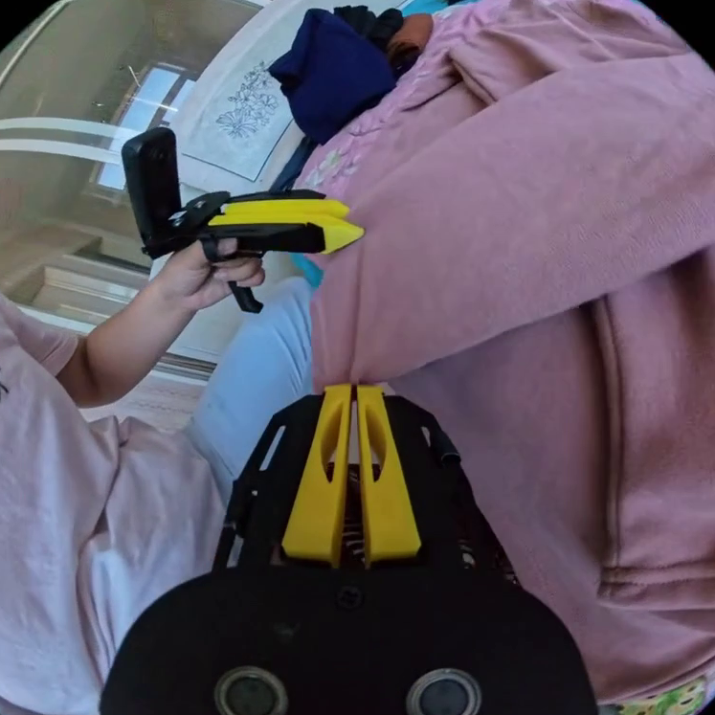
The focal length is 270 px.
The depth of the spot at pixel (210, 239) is 16.2 centimetres.
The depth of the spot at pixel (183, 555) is 15.8 centimetres.
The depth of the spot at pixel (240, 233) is 15.8 centimetres.
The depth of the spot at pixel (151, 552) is 14.0 centimetres.
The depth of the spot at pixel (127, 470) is 17.1 centimetres.
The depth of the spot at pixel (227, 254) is 17.2 centimetres.
